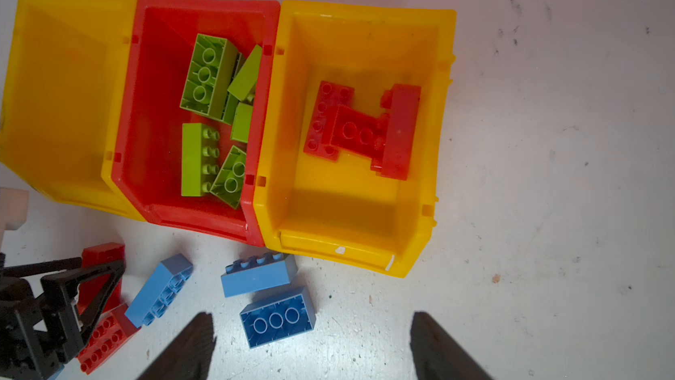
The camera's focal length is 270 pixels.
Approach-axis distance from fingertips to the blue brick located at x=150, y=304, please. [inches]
5 inches

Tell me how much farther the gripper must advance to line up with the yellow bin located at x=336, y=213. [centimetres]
15 centimetres

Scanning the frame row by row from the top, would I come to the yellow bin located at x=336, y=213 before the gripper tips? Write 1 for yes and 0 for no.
1

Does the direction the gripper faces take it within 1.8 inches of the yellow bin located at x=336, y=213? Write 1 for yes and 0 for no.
0

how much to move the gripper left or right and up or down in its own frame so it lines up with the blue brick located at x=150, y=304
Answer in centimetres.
15 centimetres left, 14 centimetres down

